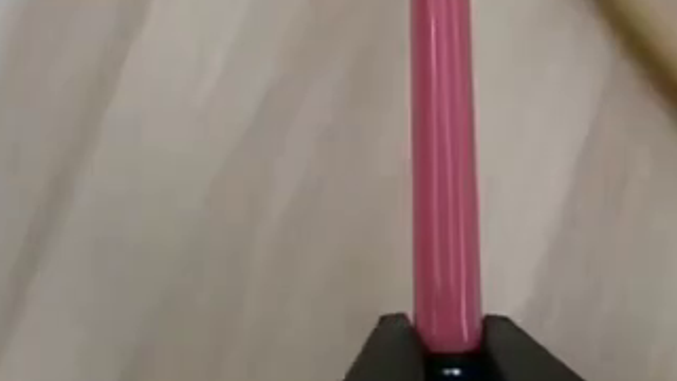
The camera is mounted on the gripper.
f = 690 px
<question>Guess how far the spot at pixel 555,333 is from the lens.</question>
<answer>13.2 centimetres</answer>
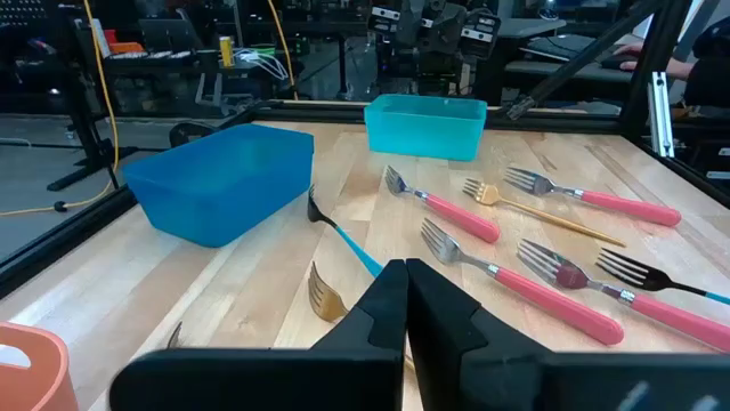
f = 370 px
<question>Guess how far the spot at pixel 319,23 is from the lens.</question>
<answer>366.2 centimetres</answer>
